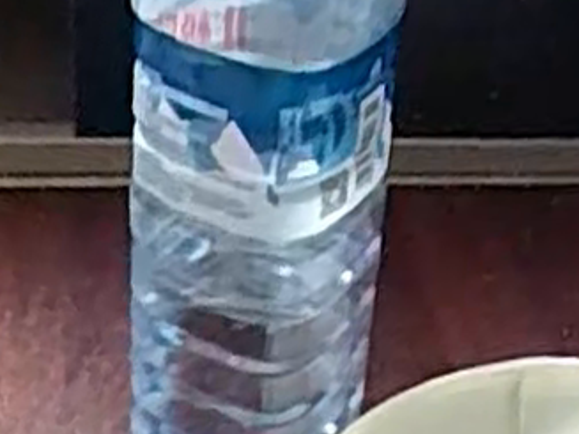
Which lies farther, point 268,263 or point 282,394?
point 282,394

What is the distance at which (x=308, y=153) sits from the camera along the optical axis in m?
0.32

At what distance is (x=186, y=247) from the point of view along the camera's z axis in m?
0.36

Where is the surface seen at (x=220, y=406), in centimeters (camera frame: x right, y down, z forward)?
(-2.0, 5.4, 39.2)

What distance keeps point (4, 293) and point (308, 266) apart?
0.17 m

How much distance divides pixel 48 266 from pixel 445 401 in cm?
17.0

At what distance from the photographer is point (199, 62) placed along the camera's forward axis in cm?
31.6

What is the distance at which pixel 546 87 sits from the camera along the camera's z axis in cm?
55.2

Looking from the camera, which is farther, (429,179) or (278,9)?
(429,179)

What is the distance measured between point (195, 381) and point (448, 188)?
210 millimetres

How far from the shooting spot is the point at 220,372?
1.266 feet

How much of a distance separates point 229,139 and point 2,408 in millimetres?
165

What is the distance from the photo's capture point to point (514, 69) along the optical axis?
0.54 meters

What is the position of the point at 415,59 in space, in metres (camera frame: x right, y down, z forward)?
(0.049, -0.062, 0.528)

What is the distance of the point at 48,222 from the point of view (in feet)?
1.74

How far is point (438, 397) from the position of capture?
1.344ft

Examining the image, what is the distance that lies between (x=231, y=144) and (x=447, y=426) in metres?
0.14

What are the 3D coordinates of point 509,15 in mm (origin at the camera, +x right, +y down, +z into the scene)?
(83, -76, 509)

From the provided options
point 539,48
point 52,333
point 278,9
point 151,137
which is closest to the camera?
point 151,137

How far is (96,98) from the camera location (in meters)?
0.60

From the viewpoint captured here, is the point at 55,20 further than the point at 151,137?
Yes

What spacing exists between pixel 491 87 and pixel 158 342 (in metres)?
0.22

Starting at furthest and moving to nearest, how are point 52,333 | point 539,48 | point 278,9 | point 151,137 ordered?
point 539,48
point 52,333
point 278,9
point 151,137
